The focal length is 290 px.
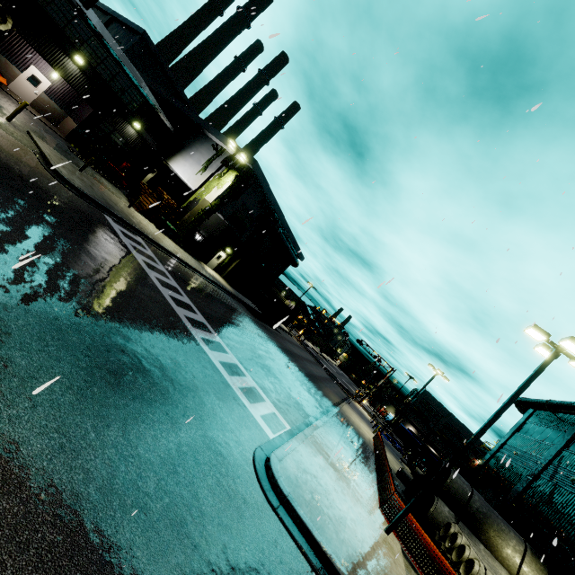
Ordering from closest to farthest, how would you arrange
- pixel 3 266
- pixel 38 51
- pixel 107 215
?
pixel 3 266, pixel 107 215, pixel 38 51

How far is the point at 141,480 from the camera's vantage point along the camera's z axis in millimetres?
4633

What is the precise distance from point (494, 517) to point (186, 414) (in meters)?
19.1

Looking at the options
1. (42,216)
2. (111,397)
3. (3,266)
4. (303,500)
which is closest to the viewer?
(111,397)

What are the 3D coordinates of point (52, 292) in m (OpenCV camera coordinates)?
(-5.43, 0.11, 6.64)

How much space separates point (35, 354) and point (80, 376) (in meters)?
0.81

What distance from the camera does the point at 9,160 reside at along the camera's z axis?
1092 centimetres

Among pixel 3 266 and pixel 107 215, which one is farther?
pixel 107 215

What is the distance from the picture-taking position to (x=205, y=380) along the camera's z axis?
9.44 meters

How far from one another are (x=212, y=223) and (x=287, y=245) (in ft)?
36.5

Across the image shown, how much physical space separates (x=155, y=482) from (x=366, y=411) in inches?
2112

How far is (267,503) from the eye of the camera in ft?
22.4

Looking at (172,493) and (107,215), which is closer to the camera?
(172,493)

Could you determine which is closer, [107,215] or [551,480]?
[107,215]

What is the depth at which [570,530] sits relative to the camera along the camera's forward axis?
16609 mm

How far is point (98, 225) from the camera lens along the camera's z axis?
13312 mm

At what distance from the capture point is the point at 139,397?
20.3 feet

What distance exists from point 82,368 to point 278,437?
7.21 m

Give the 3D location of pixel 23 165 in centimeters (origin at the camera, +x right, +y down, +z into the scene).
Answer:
(-1073, -496, 1170)

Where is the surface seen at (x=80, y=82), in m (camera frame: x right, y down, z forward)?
(-16.16, -16.02, 22.44)

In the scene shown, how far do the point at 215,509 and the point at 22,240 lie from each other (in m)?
7.88

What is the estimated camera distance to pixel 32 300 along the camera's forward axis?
5.90m

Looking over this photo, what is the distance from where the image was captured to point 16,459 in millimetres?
3488
